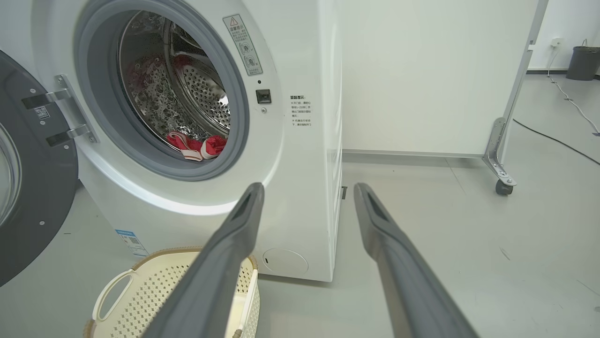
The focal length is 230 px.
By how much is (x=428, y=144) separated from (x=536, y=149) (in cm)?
59.2

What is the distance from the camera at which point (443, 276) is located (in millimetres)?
565

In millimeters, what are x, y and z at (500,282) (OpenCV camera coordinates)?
(482, 233, 537)

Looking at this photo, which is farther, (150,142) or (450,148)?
(450,148)

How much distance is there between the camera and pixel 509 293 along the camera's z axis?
0.512 metres

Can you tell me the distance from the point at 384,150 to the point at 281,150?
704 mm

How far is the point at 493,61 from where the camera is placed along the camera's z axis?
0.685 meters

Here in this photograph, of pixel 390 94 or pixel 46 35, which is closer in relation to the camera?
pixel 46 35

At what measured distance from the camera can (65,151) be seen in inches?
16.17

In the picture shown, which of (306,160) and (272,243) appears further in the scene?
(272,243)

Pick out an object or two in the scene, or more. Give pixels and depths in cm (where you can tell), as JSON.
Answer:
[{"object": "washing machine door", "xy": [33, 187]}, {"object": "floor", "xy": [469, 243], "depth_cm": 63.8}, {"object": "clothes", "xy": [206, 147], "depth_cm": 49.2}, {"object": "basket", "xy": [155, 286], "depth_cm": 51.7}]

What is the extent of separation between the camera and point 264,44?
300mm

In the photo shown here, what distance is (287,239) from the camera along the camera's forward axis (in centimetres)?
49.2

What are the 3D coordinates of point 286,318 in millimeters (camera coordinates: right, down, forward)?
(-30, 297, 514)

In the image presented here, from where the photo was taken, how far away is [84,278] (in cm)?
64.1

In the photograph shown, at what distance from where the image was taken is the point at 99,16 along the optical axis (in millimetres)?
333

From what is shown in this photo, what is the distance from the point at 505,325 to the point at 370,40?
82.3 cm

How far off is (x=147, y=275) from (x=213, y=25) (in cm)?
50.7
